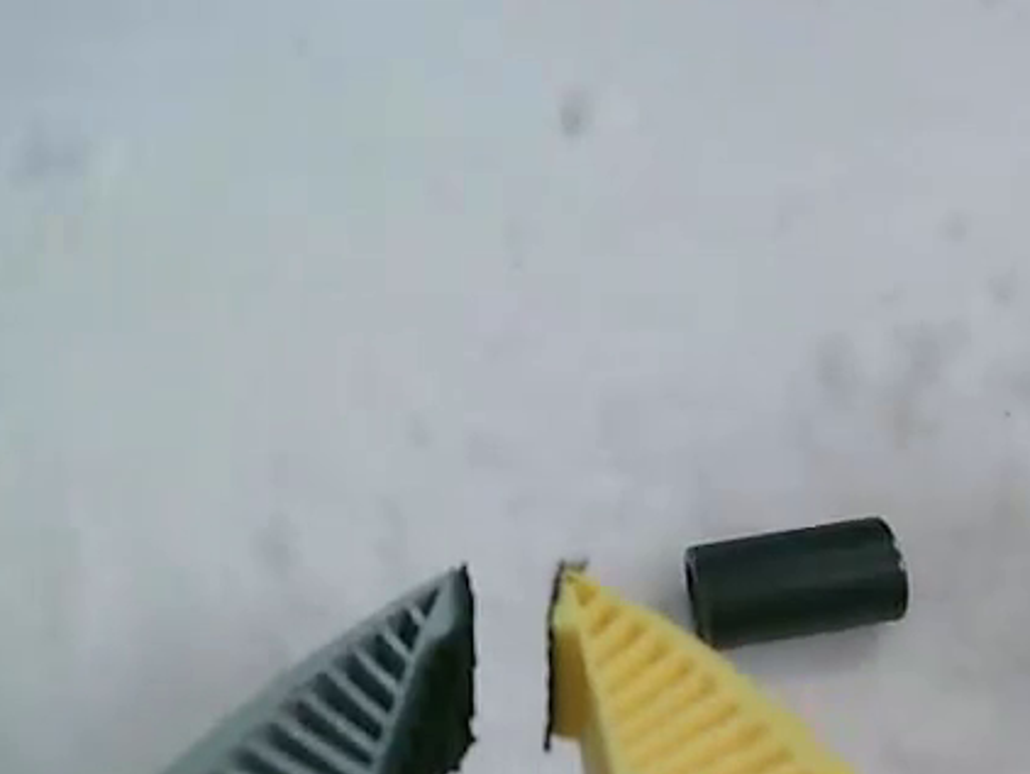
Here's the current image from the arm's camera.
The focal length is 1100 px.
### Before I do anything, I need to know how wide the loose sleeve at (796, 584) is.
1.7 centimetres

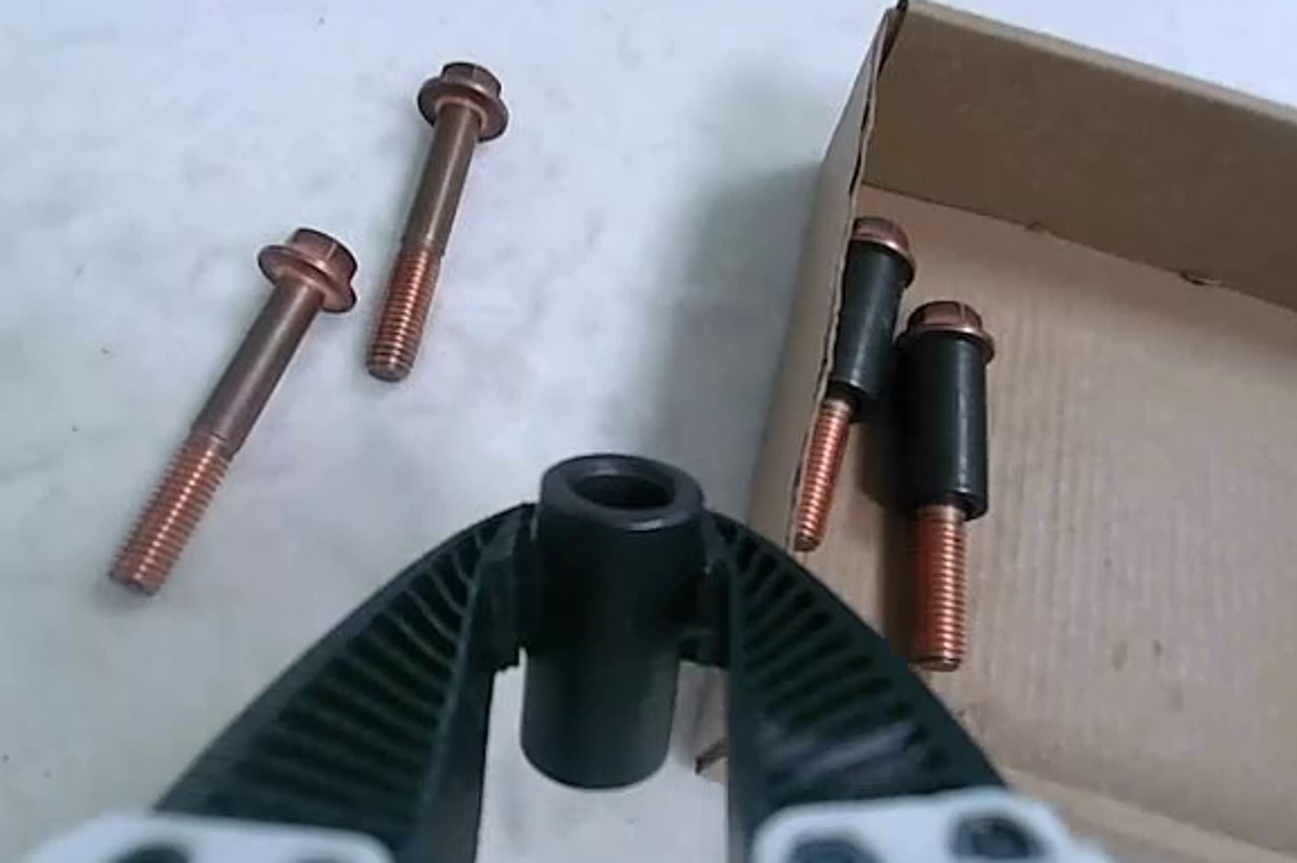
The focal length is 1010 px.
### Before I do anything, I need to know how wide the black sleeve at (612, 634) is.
2.1 centimetres

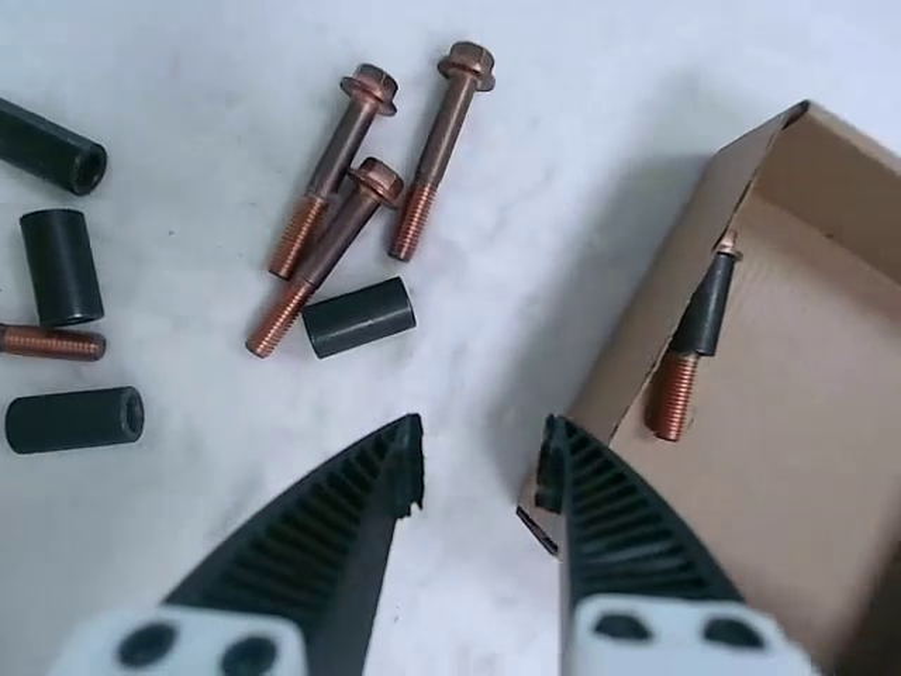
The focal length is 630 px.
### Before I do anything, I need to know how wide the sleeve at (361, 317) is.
1.8 centimetres

